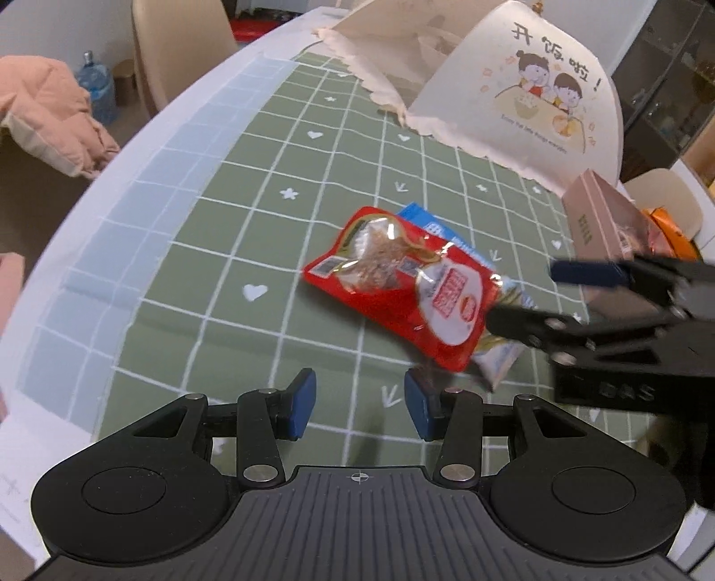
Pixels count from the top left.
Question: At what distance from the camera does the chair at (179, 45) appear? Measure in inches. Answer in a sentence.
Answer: From the lens, the chair at (179, 45) is about 23.6 inches away.

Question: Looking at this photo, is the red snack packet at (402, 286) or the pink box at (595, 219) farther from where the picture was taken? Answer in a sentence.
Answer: Of the red snack packet at (402, 286) and the pink box at (595, 219), the one farther from the camera is the pink box.

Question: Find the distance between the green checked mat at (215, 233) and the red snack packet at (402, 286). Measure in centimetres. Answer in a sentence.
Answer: The segment joining the green checked mat at (215, 233) and the red snack packet at (402, 286) has a length of 14.2 centimetres.

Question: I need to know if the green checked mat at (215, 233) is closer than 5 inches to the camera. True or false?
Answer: False.

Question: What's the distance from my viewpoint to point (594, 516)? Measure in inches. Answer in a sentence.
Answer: The distance between the lens and point (594, 516) is 1.6 inches.

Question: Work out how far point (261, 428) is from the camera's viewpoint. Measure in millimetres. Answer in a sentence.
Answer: Point (261, 428) appears at a camera distance of 76 millimetres.

